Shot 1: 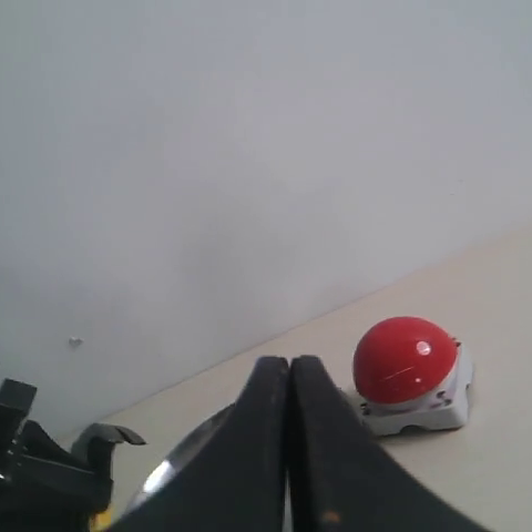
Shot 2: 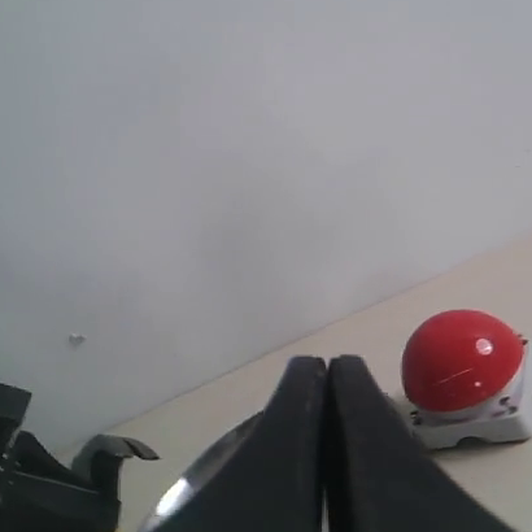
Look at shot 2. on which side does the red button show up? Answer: Right
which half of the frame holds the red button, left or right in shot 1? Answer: Right
